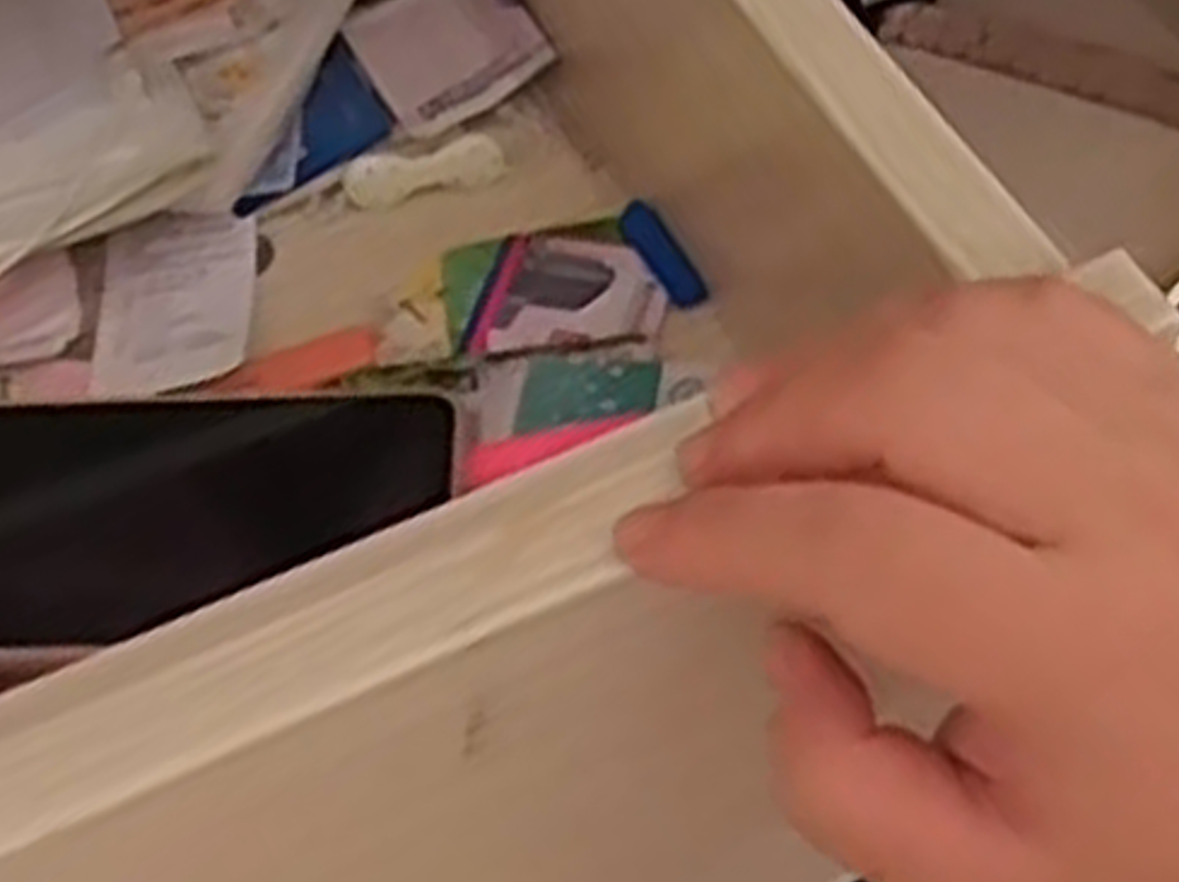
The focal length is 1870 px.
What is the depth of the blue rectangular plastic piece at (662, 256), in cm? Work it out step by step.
Opposite edges: (625, 206), (700, 308)
True size ~ 3.6 cm
Size in pixels = sqrt((700 - 625)**2 + (308 - 206)**2) = 127 px
Depth = focal length * true size / size in pixels = 1870 * 3.6 / 127 = 53.0 cm
